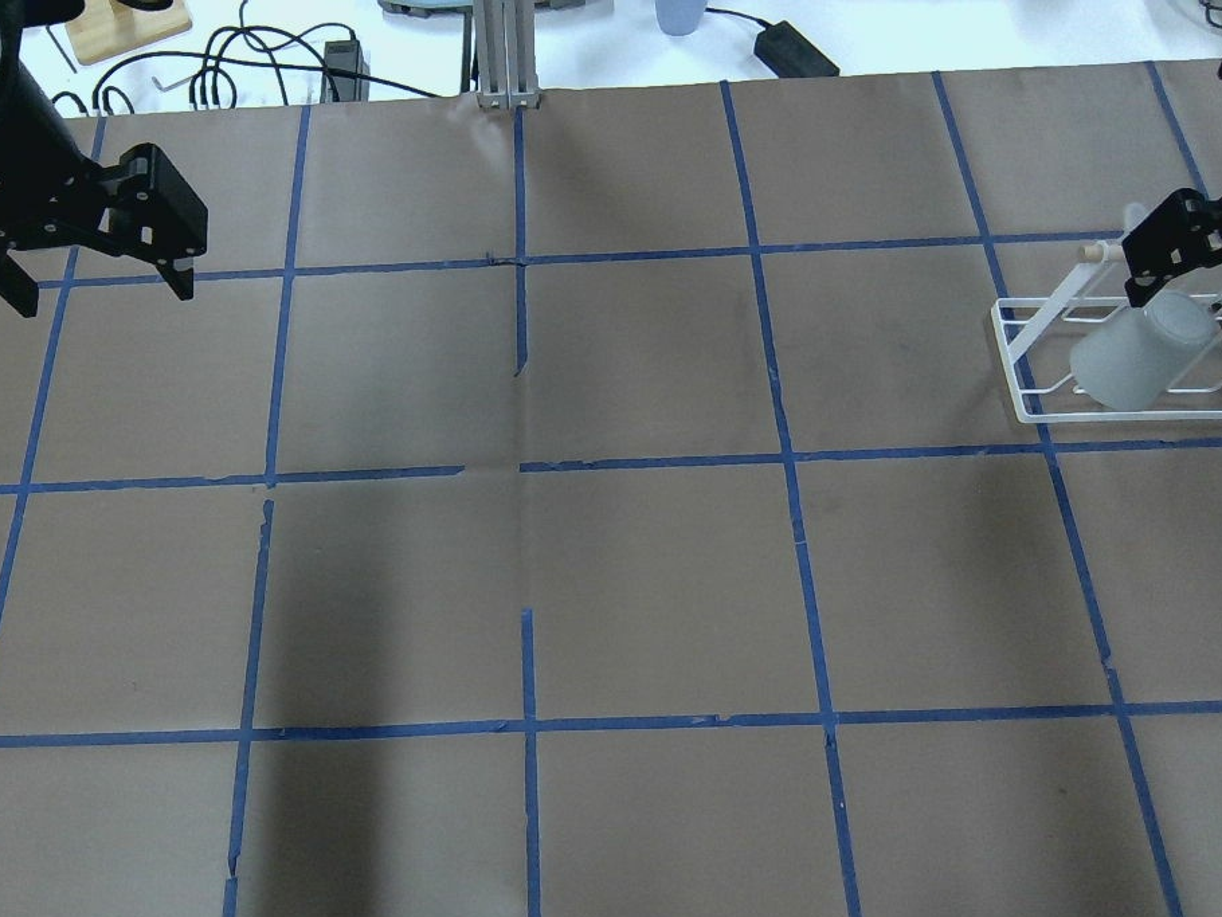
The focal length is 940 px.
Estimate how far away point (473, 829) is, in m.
0.75
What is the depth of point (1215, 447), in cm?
85.8
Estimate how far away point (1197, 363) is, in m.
0.88
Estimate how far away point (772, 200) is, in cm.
99.5
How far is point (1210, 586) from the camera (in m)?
0.80
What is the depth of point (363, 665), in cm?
81.5
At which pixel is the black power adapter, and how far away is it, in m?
(786, 53), 1.155 m
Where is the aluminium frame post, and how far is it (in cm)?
(505, 30), 97.1 cm
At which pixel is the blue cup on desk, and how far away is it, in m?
(678, 18), 1.185 m
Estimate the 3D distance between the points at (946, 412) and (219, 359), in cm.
71.1
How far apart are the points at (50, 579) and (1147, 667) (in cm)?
95.6
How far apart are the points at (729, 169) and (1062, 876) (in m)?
0.73
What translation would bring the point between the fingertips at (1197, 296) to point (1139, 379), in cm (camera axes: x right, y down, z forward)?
1.3, 5.1, 8.0
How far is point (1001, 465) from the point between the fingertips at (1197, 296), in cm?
22.3
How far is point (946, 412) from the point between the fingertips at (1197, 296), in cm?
23.3
